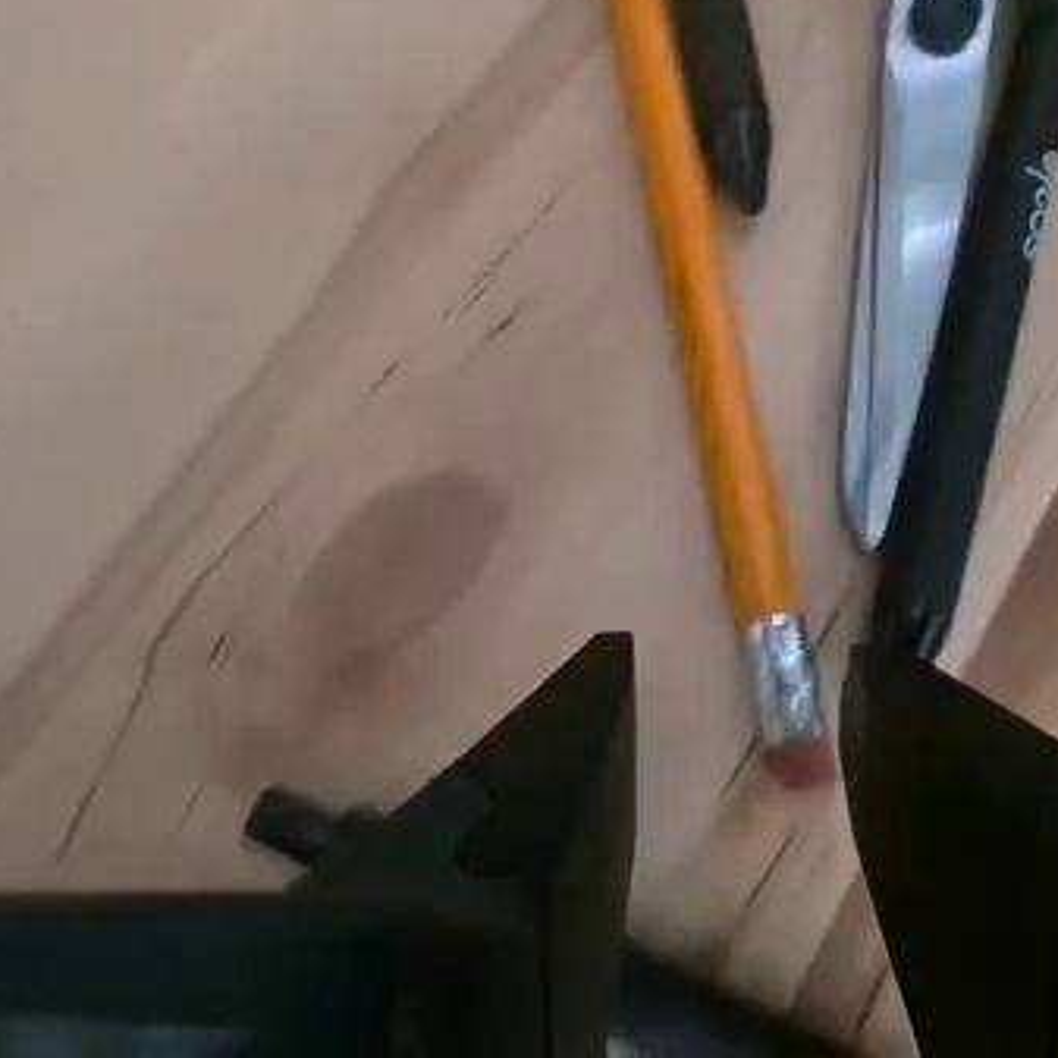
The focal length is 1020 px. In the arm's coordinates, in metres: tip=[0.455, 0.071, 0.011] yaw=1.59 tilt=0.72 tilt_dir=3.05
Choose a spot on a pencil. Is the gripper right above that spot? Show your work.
Pencil: pixel (698, 302)
Spot straight below the gripper: (728, 693)
Gap right in the image ≈ -0.004 m
Gap up in the image ≈ 0.050 m
Image right, in the arm's axes = (cos(yaw), sin(yaw)) = (cos(1.59), sin(1.59)) = (-0.019, 1.000)
Image up, in the arm's axes = (-sin(yaw), cos(yaw)) = (-1.000, -0.019)
Move = gap right × image right + gap up × image up = -0.004 × (-0.019, 1.000) + 0.050 × (-1.000, -0.019) = (-0.050, -0.005) m
New position = tip + move = (0.455, 0.071) + (-0.050, -0.005) = (0.405, 0.066) m
Distance to move = √((-0.050)² + (-0.005)²) = 0.050 m
Lined up (within 0.02 m)? 0.050 ≥ 0.02, so no
